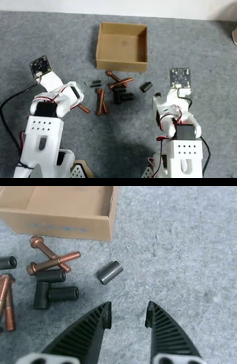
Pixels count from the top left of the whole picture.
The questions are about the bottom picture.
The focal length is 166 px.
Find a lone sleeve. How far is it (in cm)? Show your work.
Pixel: (110, 272)
Endpoints: (100, 280), (120, 264)
Size in pixels = √((120 − 100)² + (280 − 264)²) = 26 px
Actual size ≈ 3.5 cm
Distance from the camera = focal length × actual size / size in pixels = 166 × 3.5 / 26 = 22.3 cm
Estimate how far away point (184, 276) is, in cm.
23.7
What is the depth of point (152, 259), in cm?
24.7
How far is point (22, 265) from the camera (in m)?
0.24
